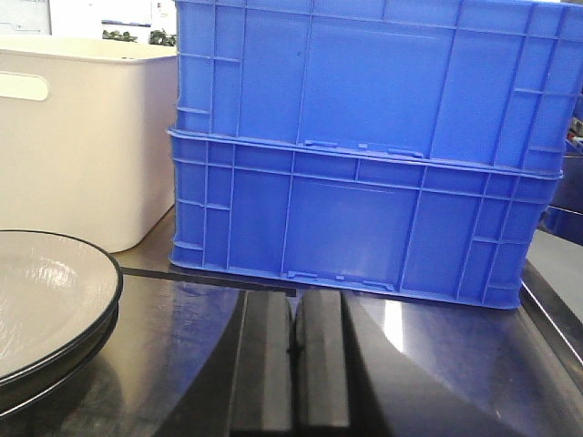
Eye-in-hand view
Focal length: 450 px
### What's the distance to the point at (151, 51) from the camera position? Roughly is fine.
It's about 0.79 m away.

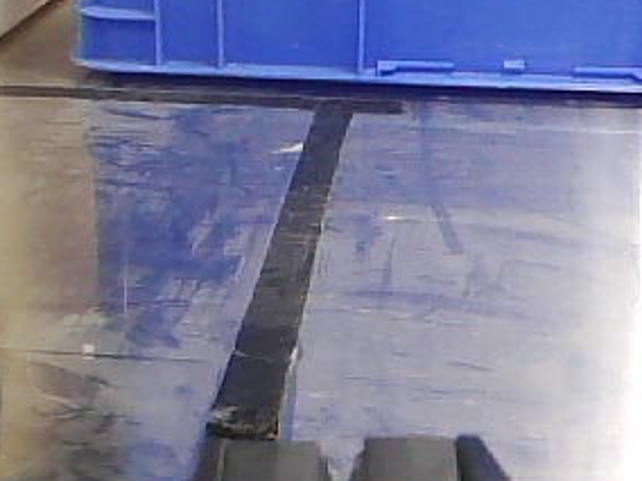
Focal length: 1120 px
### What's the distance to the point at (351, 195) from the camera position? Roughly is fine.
It's about 0.41 m away.

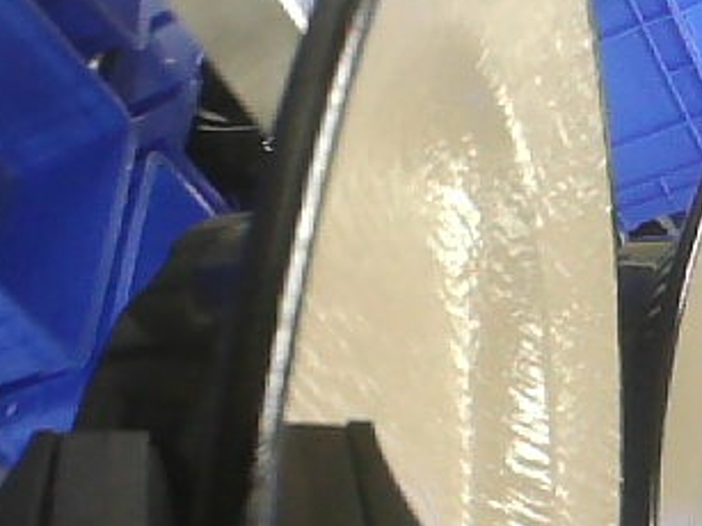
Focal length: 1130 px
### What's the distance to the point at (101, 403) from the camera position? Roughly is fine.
It's about 0.13 m away.

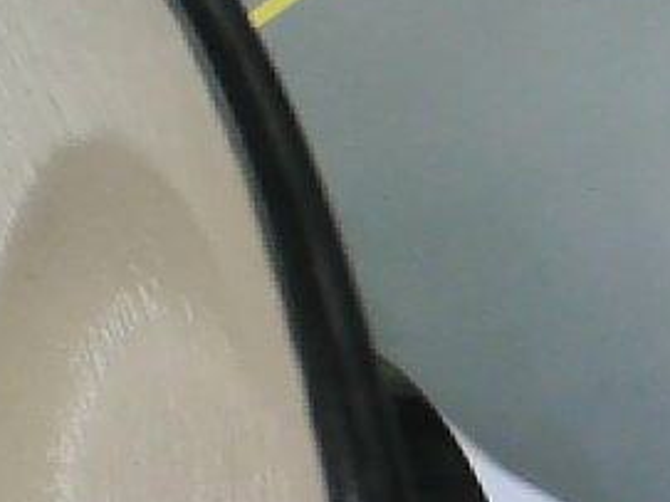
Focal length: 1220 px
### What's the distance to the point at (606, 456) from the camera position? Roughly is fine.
It's about 1.37 m away.

